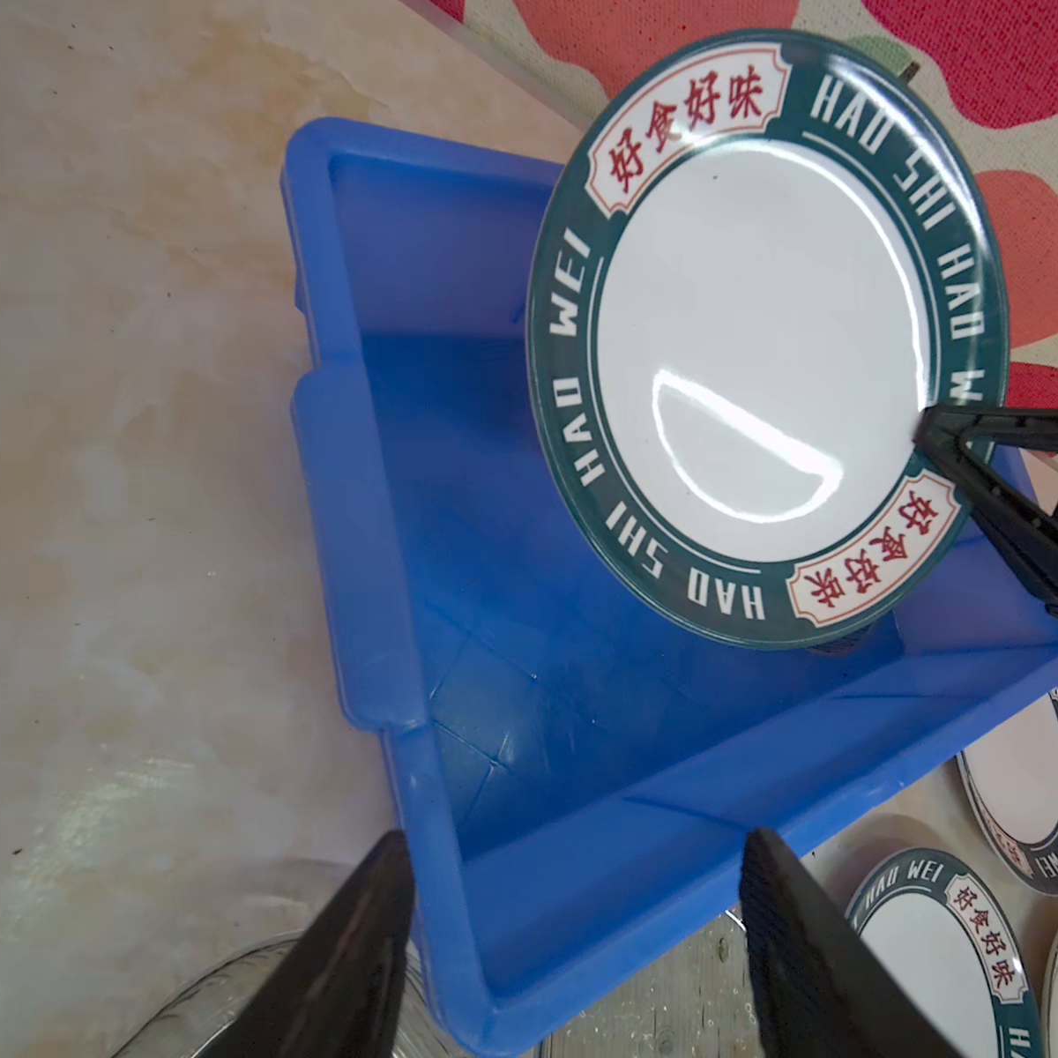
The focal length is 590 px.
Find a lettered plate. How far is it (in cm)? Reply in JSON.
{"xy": [766, 280], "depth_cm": 20.0}
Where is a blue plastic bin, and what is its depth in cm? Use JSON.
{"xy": [596, 743], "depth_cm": 26.7}
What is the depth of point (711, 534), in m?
0.20
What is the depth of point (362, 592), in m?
0.15
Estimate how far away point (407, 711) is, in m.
0.15
